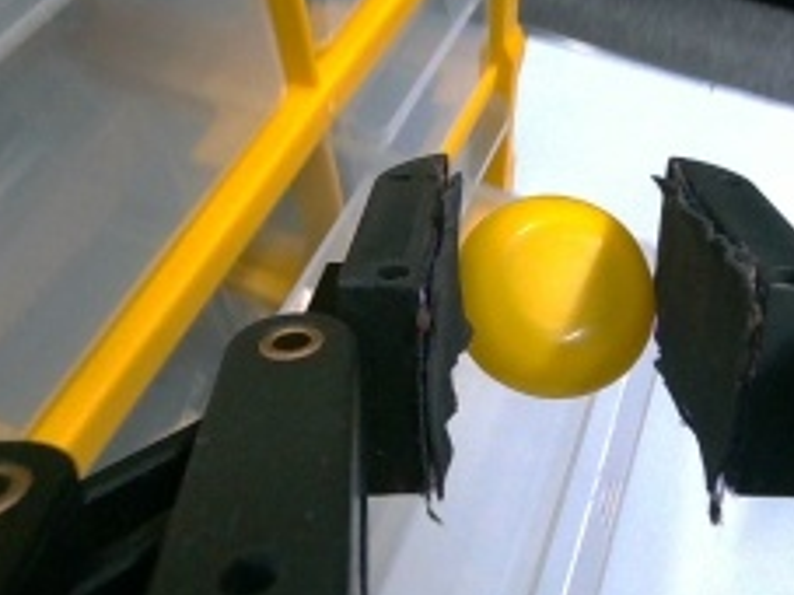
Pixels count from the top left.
What's the z-distance of the yellow ball from the camera? Report lengths in mm.
Around 89 millimeters.
the yellow ball, width
Report lengths in mm.
I'd estimate 23 millimeters.
